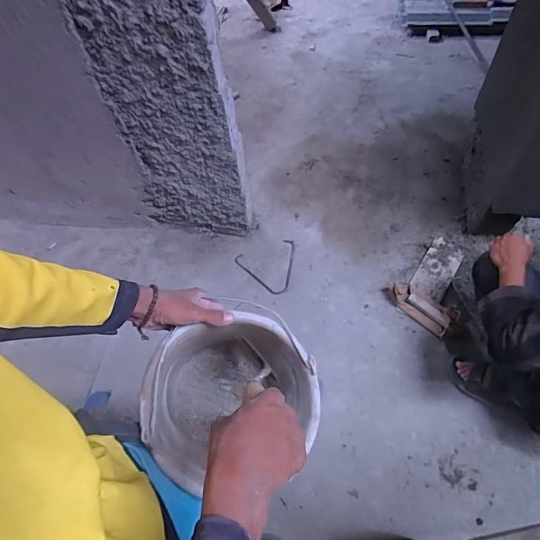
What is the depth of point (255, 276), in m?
1.505
